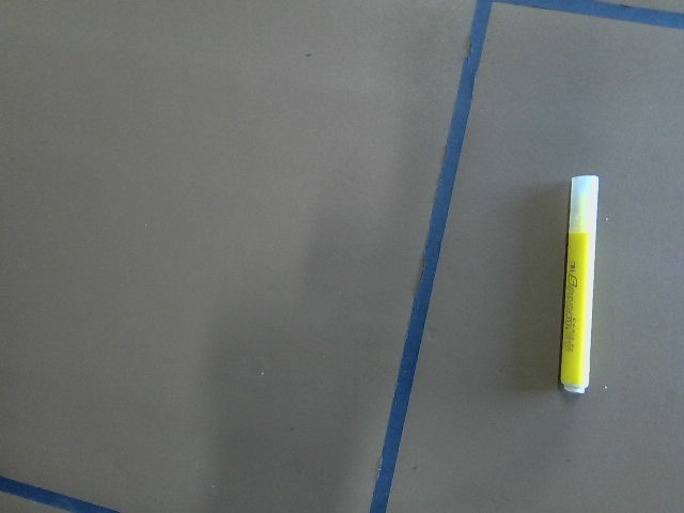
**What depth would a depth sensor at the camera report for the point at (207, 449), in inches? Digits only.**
13.2

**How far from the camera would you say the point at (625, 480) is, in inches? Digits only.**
12.1

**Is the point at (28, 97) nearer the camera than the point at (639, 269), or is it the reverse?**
point at (639, 269)

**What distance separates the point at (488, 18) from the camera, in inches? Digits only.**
13.0

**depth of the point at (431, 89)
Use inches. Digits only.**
13.1

